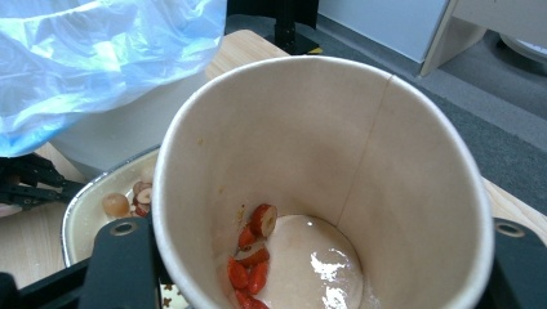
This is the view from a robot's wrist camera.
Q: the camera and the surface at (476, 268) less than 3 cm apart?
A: no
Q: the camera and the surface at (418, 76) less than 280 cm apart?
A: yes
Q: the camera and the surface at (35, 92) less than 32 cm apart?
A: yes
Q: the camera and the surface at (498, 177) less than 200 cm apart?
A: yes
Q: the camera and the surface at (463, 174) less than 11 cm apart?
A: yes
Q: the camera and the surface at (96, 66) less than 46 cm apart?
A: yes
